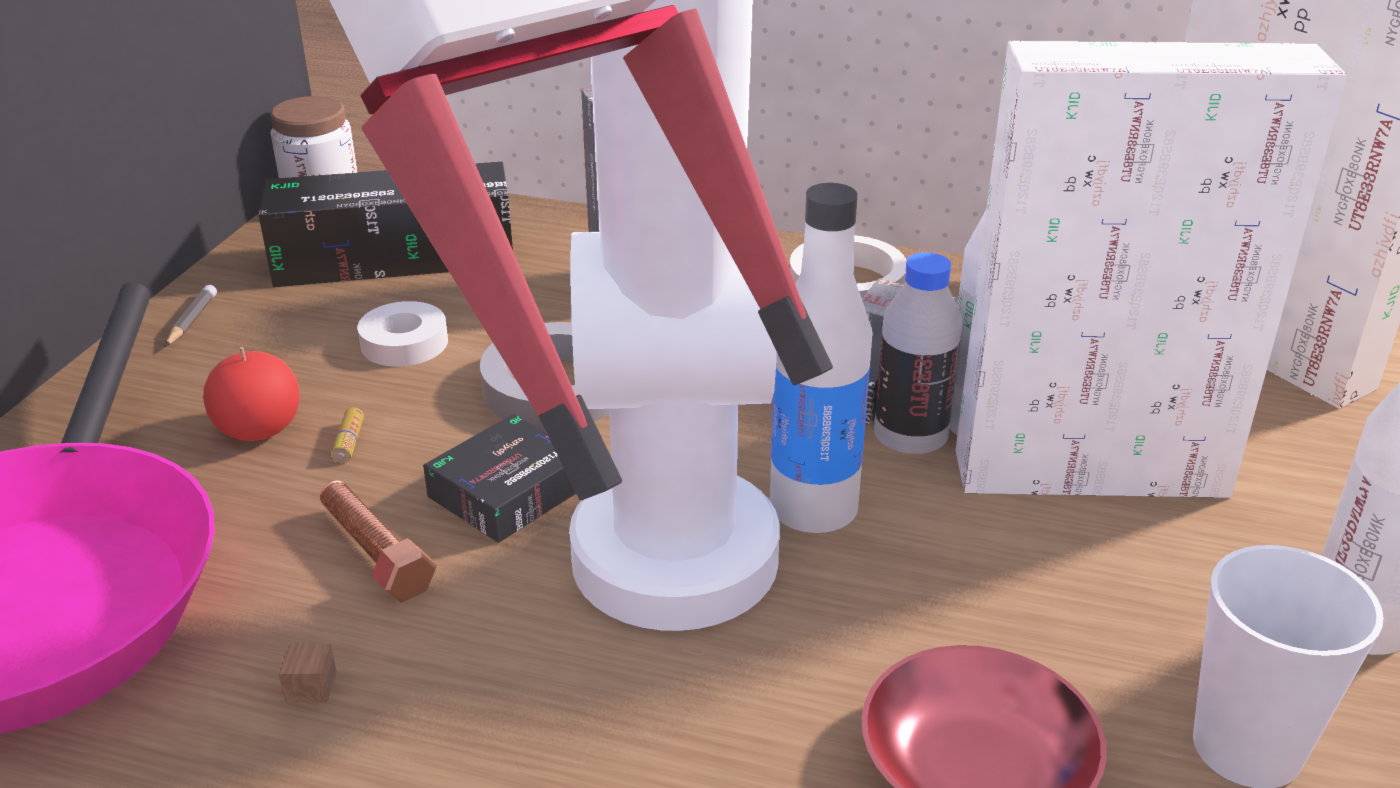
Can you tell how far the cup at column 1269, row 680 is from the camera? The distance from the camera to the cup at column 1269, row 680 is 0.677 m.
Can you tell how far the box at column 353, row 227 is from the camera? The distance from the camera to the box at column 353, row 227 is 1.159 m.
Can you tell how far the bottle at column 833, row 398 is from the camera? The distance from the camera to the bottle at column 833, row 398 is 0.845 m.
